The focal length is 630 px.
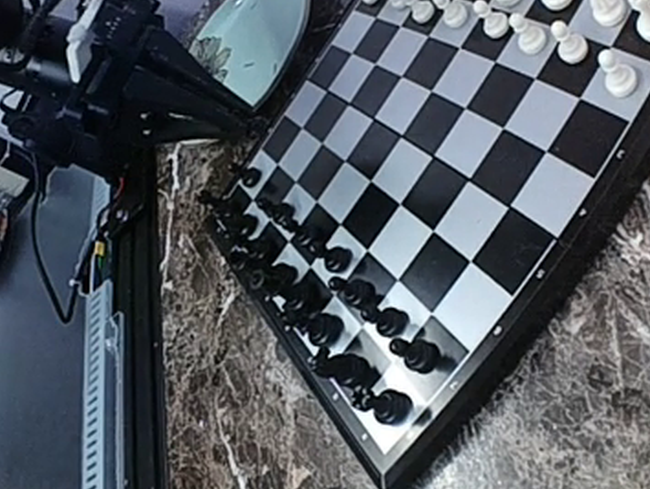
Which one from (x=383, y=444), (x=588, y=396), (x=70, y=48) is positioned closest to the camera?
(x=588, y=396)

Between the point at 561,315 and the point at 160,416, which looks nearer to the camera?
the point at 561,315

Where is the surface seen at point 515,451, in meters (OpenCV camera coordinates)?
(0.087, 0.092, 0.265)

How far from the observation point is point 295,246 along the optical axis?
0.400 m

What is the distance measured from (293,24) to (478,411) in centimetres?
35.4

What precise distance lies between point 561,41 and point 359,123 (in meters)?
0.150

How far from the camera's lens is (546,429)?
0.851 feet

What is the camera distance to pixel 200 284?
1.619ft

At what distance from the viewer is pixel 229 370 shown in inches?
16.70

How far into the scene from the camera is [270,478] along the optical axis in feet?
1.180

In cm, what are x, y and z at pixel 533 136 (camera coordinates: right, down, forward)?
(10.5, -5.2, 30.0)

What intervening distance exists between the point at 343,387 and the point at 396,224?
0.303ft

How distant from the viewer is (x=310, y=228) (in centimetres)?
39.2

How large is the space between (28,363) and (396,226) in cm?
53.7

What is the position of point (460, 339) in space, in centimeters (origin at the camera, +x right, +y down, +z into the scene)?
(6.4, 4.5, 29.1)

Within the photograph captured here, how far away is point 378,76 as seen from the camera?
404 millimetres

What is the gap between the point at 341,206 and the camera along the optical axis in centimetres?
38.2

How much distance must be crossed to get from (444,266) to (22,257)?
0.726 m

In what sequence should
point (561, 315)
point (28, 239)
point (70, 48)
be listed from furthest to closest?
1. point (28, 239)
2. point (70, 48)
3. point (561, 315)

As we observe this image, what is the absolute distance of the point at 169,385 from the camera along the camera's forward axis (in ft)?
1.542

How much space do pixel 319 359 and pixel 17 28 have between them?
264mm

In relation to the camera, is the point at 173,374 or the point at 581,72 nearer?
the point at 581,72

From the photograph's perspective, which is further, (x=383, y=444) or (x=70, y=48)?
(x=70, y=48)
